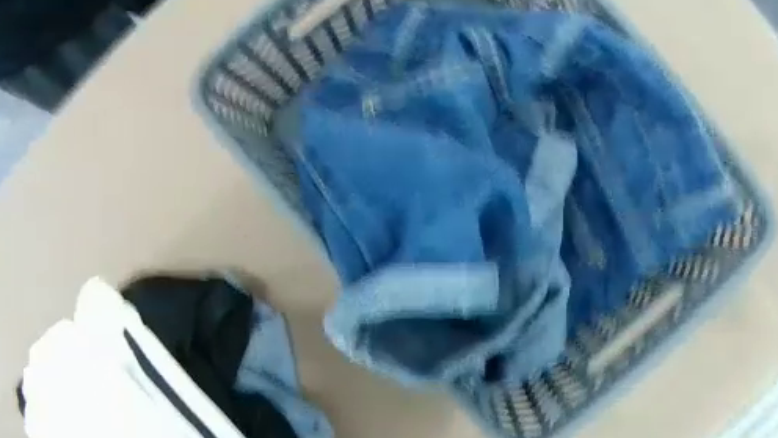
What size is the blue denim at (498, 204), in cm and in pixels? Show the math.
Physical size ≈ 26.2 cm
Endpoints: (364, 33), (588, 320)
Size in pixels = √((588 − 364)² + (320 − 33)²) = 364 px
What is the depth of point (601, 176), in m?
0.35
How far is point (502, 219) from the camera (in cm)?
26.6
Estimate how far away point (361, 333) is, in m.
0.26
